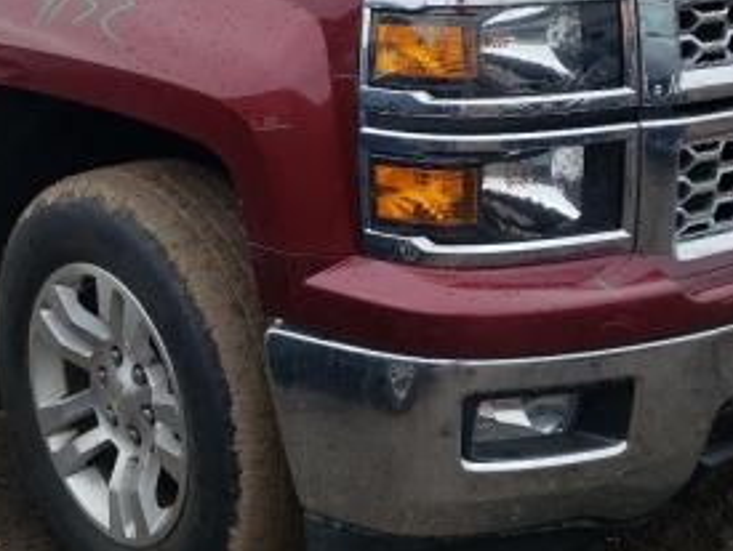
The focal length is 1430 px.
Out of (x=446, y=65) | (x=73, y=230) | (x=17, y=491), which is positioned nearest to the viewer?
(x=446, y=65)

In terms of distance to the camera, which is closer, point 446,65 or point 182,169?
point 446,65

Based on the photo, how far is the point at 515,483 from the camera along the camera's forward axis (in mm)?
2194

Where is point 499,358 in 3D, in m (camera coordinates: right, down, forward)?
(0.19, 0.12, 2.08)

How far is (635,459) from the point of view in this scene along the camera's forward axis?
7.24 feet

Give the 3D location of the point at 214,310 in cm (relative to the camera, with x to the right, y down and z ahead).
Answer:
(-25, 6, 237)

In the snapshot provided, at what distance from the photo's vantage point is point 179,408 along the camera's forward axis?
2486mm

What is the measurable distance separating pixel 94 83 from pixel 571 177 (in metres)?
0.88

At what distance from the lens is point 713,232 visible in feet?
7.45

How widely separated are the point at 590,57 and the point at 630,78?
66 millimetres

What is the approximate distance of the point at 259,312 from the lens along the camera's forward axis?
7.77 ft

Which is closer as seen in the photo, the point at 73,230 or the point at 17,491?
the point at 73,230

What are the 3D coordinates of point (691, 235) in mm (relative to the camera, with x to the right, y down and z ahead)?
(499, -64, 2245)

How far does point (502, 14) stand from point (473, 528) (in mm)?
782

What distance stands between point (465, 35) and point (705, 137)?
405mm

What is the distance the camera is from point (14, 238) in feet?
9.06

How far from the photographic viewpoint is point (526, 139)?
6.81 ft

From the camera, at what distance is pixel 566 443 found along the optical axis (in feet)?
7.24

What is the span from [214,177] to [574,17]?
0.78m

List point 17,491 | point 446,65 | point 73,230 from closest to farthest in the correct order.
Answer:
point 446,65, point 73,230, point 17,491

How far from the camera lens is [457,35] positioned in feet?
6.74

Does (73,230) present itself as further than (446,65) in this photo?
Yes

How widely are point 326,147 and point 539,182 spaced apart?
319 millimetres
